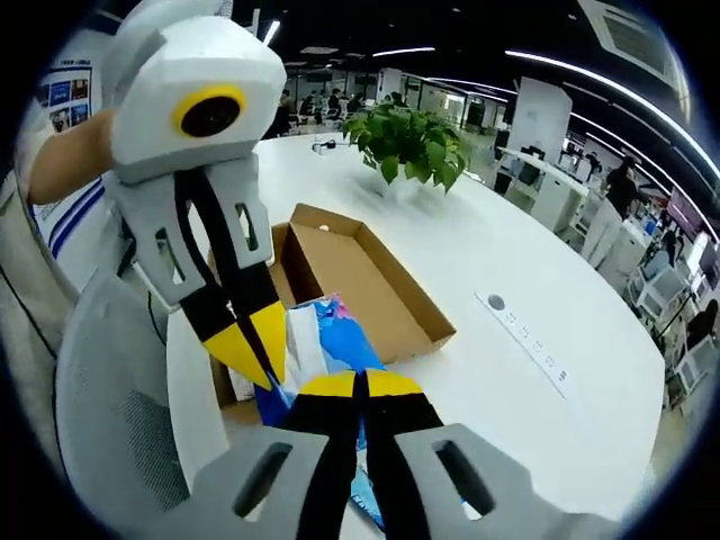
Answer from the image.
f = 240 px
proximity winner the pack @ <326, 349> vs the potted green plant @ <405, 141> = pack
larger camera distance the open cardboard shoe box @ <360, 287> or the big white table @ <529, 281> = big white table
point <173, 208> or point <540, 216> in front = point <173, 208>
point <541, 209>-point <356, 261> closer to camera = point <356, 261>
